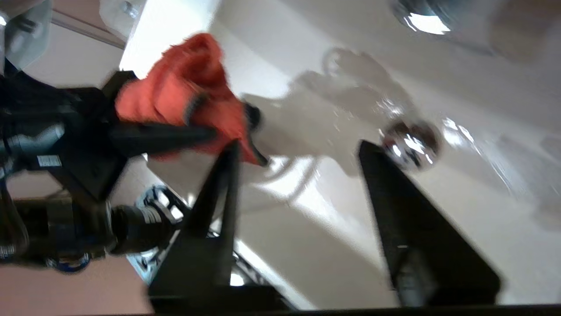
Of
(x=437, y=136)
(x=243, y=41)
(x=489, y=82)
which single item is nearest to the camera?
(x=489, y=82)

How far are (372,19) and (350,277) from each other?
1.079 ft

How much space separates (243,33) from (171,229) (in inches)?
13.85

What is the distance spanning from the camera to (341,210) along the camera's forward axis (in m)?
0.395

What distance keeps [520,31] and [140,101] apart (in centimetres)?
31.1

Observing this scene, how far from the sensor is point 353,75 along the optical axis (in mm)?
392

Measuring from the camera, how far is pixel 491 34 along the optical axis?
236 mm

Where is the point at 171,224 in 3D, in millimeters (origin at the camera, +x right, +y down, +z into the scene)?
(-198, 116, 505)

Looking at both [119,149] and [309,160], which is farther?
[309,160]

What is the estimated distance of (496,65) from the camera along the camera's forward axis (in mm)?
251

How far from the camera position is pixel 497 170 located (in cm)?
30.6

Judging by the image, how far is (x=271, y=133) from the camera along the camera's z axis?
446 mm

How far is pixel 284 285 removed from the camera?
1.357 ft

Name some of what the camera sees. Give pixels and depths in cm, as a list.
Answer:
- basin (332,245): 39.3 cm
- chrome drain stopper (410,140): 35.5 cm

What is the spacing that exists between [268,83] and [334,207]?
0.704ft

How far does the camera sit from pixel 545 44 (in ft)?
0.700

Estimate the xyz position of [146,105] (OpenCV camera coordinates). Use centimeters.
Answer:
(-11.1, -4.5, 23.2)

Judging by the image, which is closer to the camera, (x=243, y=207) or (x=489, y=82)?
(x=489, y=82)
